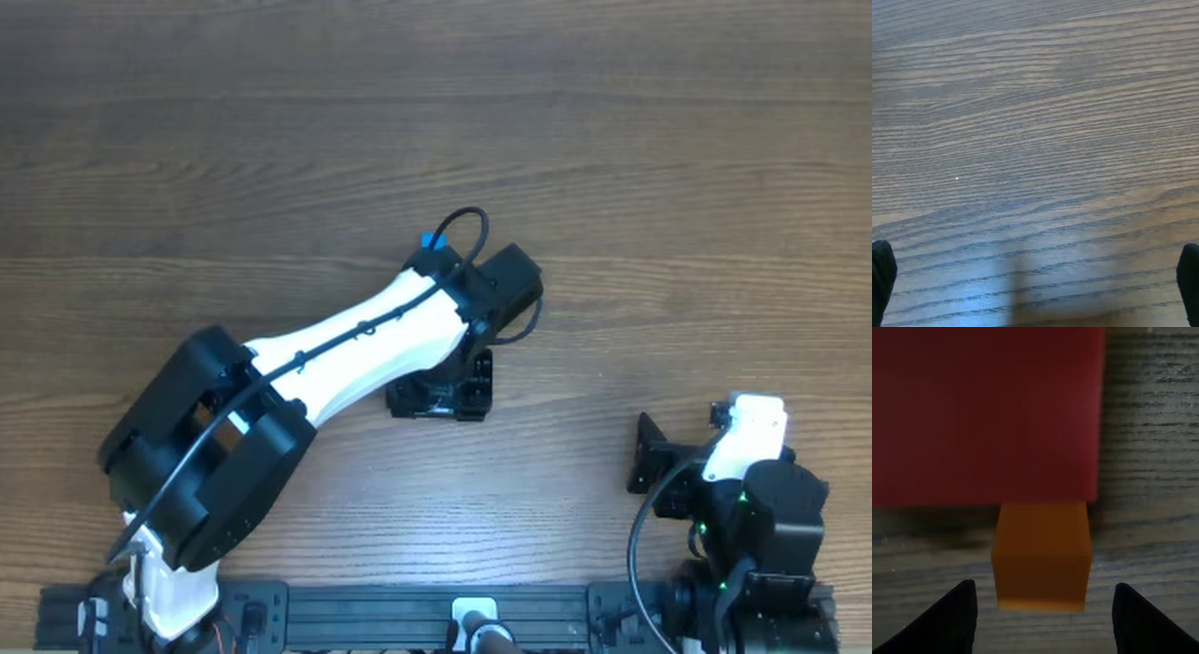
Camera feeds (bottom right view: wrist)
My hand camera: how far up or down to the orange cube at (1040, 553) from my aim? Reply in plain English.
About 2.9 centimeters up.
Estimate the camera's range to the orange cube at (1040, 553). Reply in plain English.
The orange cube at (1040, 553) sits about 7.2 centimeters away.
